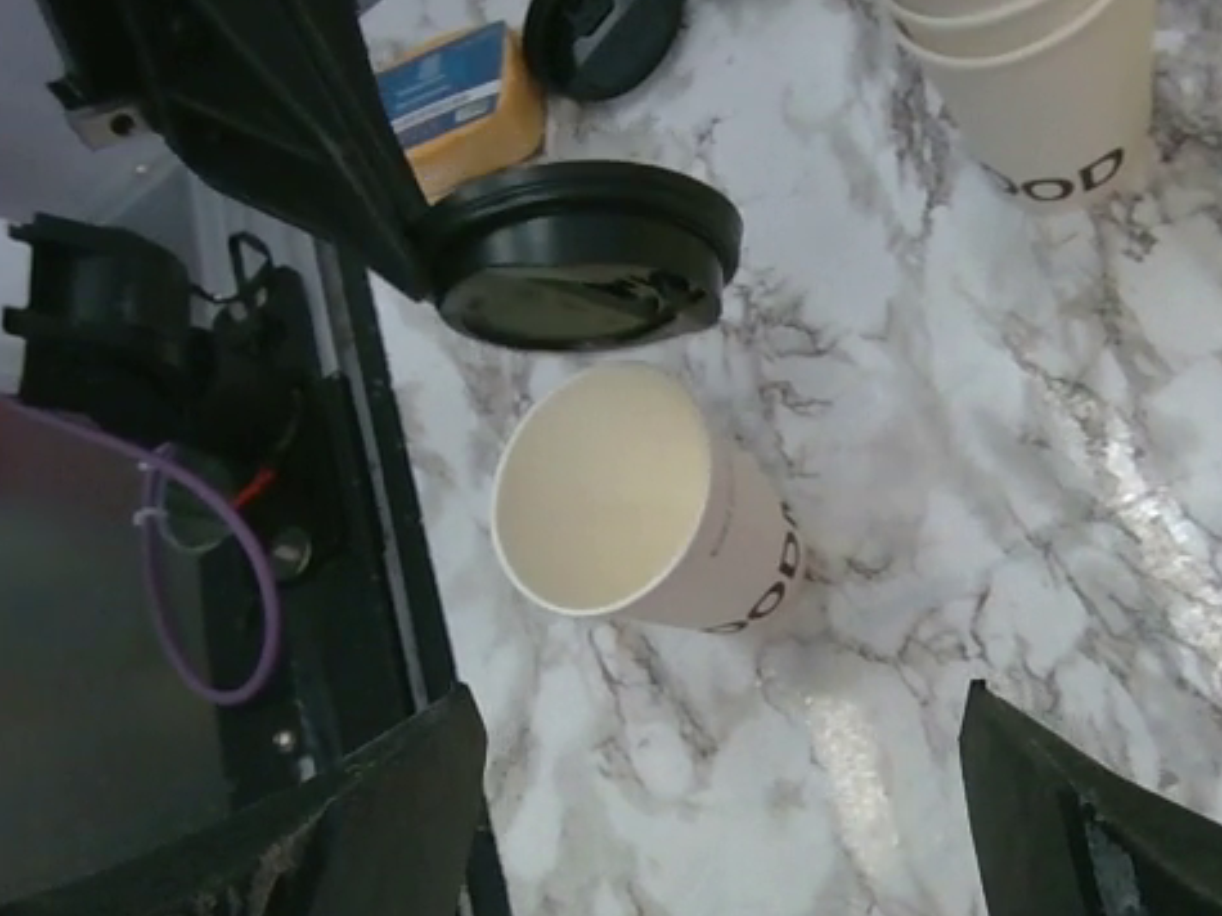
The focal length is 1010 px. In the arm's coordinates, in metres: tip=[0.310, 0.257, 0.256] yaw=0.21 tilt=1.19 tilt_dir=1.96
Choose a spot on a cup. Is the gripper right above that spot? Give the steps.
Cup: pixel (631, 515)
Spot straight below the gripper: (1016, 814)
Offset right in the image ≈ -0.100 m
Offset up in the image ≈ 0.095 m
Image right, in the arm's axes = (cos(yaw), sin(yaw)) = (cos(0.21), sin(0.21)) = (0.978, 0.208)
Image up, in the arm's axes = (-sin(yaw), cos(yaw)) = (-0.208, 0.978)
Move = offset right × image right + offset up × image up = -0.100 × (0.978, 0.208) + 0.095 × (-0.208, 0.978) = (-0.118, 0.072) m
Target = tip + move = (0.310, 0.257) + (-0.118, 0.072) = (0.192, 0.329) m
Length of the move = √((-0.118)² + 0.072²) = 0.138 m
Lined up (within 0.02 m)? 0.138 ≥ 0.02, so no
